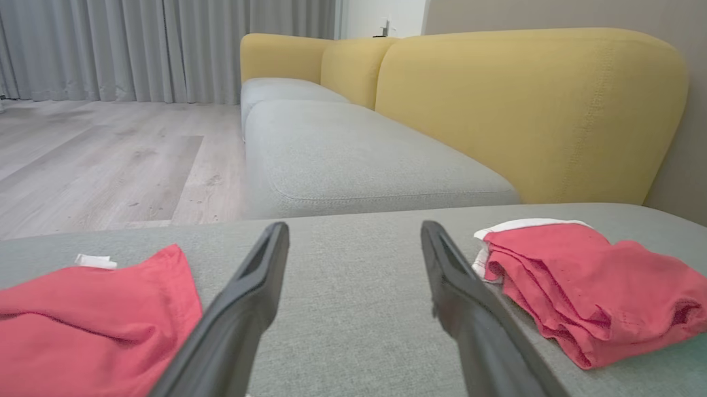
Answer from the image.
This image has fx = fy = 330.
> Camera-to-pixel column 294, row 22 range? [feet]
10.9 ft
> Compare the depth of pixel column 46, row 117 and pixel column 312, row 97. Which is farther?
Pixel column 46, row 117
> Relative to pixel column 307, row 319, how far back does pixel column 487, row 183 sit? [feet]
1.6 ft
